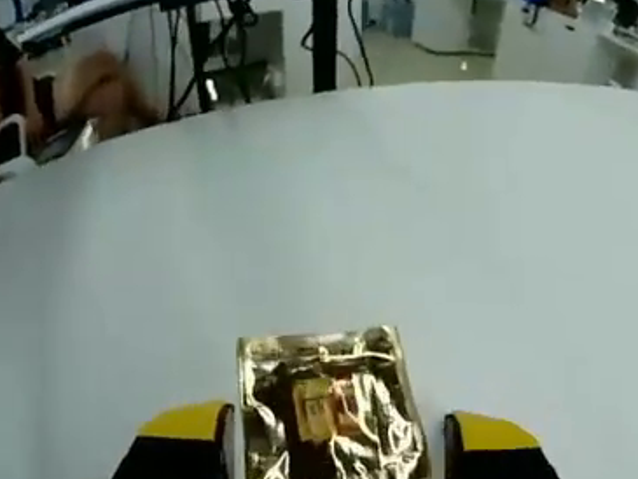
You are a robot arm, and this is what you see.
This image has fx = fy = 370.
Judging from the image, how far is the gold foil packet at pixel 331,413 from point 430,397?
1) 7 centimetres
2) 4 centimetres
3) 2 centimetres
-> 2
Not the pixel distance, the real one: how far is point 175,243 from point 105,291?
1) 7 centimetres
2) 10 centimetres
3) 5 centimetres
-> 3
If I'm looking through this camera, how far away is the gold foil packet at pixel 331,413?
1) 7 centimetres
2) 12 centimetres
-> 2
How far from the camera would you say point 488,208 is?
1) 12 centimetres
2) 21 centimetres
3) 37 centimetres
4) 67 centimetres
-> 2
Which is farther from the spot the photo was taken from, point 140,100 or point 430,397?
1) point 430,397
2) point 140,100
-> 2
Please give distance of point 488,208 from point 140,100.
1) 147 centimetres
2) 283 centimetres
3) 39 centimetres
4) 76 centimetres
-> 1
